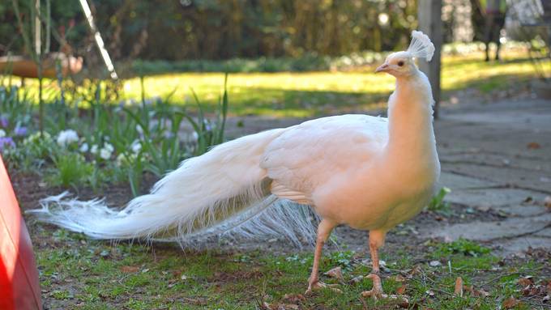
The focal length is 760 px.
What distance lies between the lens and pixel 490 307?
2994 mm

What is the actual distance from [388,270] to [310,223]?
584 millimetres

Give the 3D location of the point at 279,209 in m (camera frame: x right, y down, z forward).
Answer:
(0.02, 0.27, 3.82)

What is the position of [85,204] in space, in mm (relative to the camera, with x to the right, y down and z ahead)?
(-1014, 264, 4039)

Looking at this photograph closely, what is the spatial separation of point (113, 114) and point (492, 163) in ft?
9.88

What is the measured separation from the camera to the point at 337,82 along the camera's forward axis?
12.1 metres

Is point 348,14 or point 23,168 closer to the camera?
point 23,168

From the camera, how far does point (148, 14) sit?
15250 mm

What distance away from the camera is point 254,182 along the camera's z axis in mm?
3391

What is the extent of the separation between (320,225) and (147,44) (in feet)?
42.7

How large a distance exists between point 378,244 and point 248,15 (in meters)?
12.8

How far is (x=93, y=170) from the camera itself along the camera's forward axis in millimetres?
4887

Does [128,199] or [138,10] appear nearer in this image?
[128,199]

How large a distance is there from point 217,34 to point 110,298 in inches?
513

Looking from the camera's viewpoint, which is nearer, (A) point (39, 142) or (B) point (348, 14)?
(A) point (39, 142)

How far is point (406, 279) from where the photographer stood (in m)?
3.39

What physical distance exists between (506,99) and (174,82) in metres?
5.15

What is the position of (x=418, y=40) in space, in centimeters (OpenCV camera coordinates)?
(53, -43, 282)

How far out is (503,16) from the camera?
45.4ft

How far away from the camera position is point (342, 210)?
2996 millimetres

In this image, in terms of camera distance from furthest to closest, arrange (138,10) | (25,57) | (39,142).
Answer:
(138,10) → (25,57) → (39,142)

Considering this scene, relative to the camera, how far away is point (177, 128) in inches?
193

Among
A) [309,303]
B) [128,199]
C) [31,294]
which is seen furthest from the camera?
[128,199]
